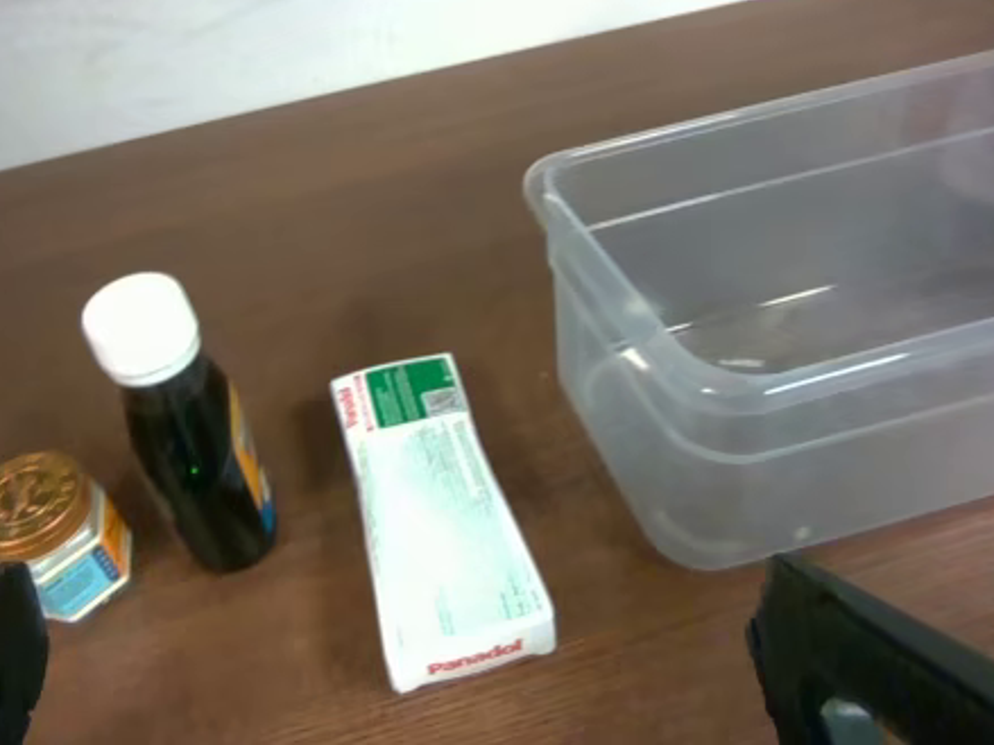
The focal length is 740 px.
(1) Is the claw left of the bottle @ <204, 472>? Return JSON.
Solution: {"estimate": false}
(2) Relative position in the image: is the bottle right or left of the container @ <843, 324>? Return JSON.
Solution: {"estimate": "left"}
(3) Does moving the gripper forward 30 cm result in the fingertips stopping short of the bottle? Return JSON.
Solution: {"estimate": false}
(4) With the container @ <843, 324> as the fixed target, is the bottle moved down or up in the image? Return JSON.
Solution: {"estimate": "up"}
